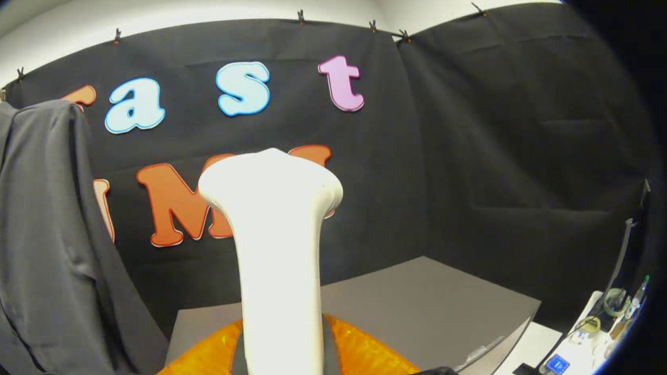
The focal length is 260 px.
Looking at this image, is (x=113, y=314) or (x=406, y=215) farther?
(x=406, y=215)

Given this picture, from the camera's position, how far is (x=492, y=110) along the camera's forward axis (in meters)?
0.942

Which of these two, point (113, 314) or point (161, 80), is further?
point (161, 80)

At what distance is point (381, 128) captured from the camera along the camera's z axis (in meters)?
1.193

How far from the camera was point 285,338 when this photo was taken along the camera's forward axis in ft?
0.292

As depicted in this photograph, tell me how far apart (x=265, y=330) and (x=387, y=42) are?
5.137 ft

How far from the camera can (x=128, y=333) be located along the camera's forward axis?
0.698ft

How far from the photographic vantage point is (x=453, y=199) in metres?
1.189

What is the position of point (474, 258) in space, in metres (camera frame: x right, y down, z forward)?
(0.690, 0.359, 1.075)

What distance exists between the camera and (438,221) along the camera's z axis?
4.169 ft

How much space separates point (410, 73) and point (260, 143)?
954 mm

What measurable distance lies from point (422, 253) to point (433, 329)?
40.55 inches

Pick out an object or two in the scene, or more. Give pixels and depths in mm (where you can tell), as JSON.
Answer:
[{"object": "white garment steamer", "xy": [280, 297], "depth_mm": 103}, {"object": "grey shirt", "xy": [24, 249]}]

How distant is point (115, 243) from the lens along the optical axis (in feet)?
2.268

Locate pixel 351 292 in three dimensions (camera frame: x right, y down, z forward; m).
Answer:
(0.040, 0.228, 0.465)

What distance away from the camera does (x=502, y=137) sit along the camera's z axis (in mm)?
925

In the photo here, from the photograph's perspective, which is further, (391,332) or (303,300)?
(391,332)

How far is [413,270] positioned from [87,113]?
123.6cm
